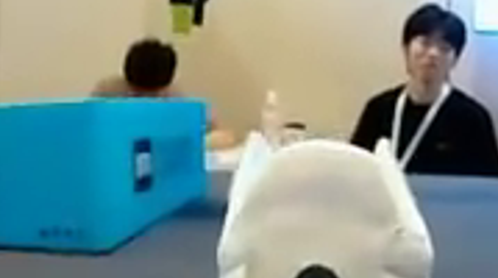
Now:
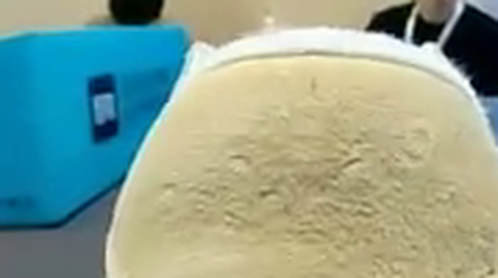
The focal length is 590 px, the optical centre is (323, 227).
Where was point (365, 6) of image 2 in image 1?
[362, 91]
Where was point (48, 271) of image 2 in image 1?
out of view
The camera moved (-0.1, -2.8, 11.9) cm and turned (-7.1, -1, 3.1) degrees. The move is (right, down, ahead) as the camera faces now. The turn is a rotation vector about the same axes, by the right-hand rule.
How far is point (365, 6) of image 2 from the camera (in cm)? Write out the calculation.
In image 1: (362, 91)
Lens distortion: too large to triangulate
Depth by eye: about 218.6 cm
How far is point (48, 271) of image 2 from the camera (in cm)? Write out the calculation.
In image 1: out of view, so can't triangulate
Depth by eye: about 32.0 cm
